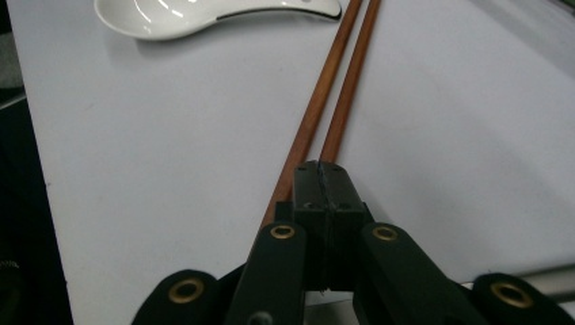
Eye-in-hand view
the spot at pixel column 328, row 160 distance to camera (millimeters):
129
distance from camera to the spot at pixel column 430, row 122 (millimeters):
132
sensor-to-chopsticks at column 323, row 87 distance (millimeters):
140
the spot at pixel column 284, row 240 depth estimate (millimeters):
66
depth of the spot at pixel column 391, row 241 (millimeters):
66
Distance (the spot at pixel column 328, row 160, the chopsticks at column 323, row 87) (millimeters):
37
depth to the spot at pixel column 484, row 34 (millimeters):
148
the spot at pixel column 206, row 270 observed depth (millimeters):
117
